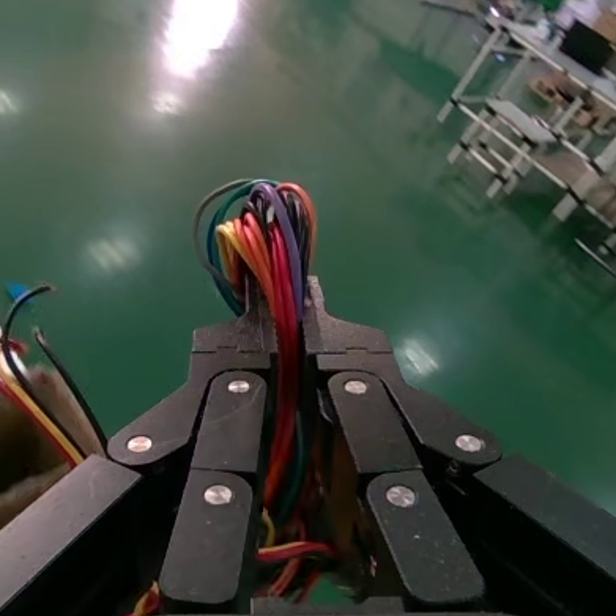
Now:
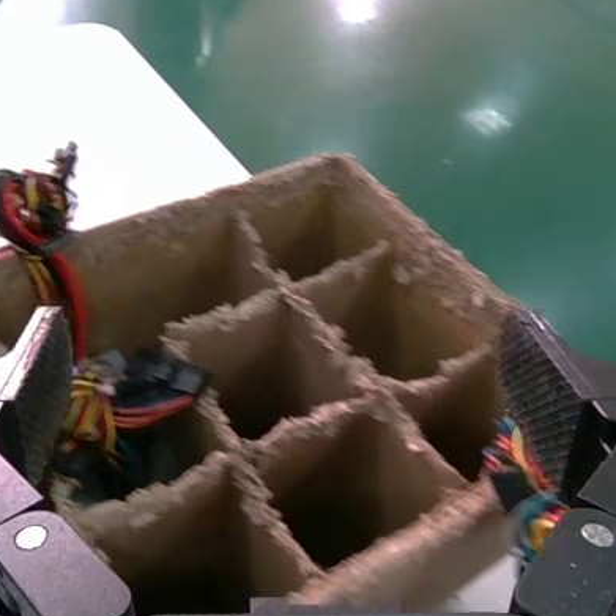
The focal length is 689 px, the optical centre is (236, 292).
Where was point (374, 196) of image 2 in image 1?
[72, 416]
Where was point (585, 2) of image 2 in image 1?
[350, 151]
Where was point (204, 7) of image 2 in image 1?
[1, 90]
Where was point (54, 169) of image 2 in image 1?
out of view
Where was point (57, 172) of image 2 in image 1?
out of view
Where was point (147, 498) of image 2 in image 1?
out of view
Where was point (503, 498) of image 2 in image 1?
out of view
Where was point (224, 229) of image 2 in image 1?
out of view
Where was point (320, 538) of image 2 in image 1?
out of view
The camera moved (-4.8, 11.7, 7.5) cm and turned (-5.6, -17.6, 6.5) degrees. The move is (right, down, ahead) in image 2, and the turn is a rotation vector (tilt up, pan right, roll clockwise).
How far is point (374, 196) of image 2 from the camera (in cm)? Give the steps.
Match in image 1: (72, 416)
Lens distortion: small
With the camera's turn undone = (72, 416) rotated by (5.6, 17.6, -6.5) degrees = (298, 350)
Shift in y = 350 - 196 = 154 px
Pixels from centre = 350 - 292 = 58 px
Depth = (focal length × move down - pixels from centre × move ahead) / shift = (689 × 11.7 - 58 × 7.5) / 154 = (8061.3 - 435) / 154 = 7626.3 / 154 = 49.5 cm
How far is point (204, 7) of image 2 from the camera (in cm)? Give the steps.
Match in image 1: (1, 90)
Lens distortion: small
With the camera's turn undone = (1, 90) rotated by (5.6, 17.6, -6.5) degrees = (193, 44)
Shift in y = 44 - 7 = 37 px
Pixels from centre = 44 - 292 = -248 px
Depth = (focal length × move down - pixels from centre × move ahead) / shift = (689 × 11.7 - (-248) × 7.5) / 37 = (8061.3 - (-1860)) / 37 = 9921.3 / 37 = 268.1 cm
